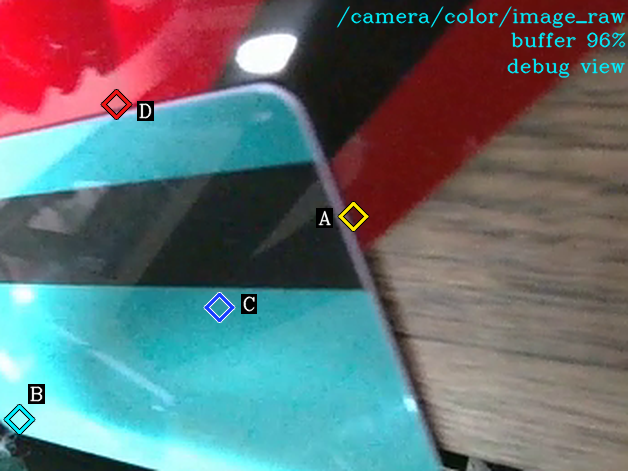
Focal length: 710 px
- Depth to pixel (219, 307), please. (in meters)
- 0.071 meters
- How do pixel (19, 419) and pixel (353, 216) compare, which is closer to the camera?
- Pixel (353, 216)
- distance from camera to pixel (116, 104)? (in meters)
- 0.060 meters
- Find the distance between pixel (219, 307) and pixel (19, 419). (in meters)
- 0.063 meters
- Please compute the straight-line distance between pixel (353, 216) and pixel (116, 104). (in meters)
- 0.023 meters
